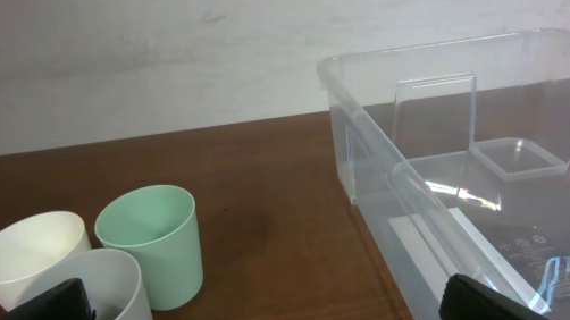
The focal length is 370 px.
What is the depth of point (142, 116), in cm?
61.2
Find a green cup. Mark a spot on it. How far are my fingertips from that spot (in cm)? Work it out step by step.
Where the fingertips would meet: at (266, 297), depth ~ 9.5 cm
Green cup: at (147, 226), depth ~ 32.8 cm
Ahead = object depth - fingertip depth = 32.8 - 9.5 = 23.3 cm
Right of the fingertips ~ -10.9 cm
Down from the fingertips ~ 1.9 cm
Distance = sqrt(ahead**2 + right**2 + down**2) = sqrt(23.3**2 + (-10.9)**2 + 1.9**2) = 25.8 cm
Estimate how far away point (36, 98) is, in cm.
58.5
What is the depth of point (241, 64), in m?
0.59
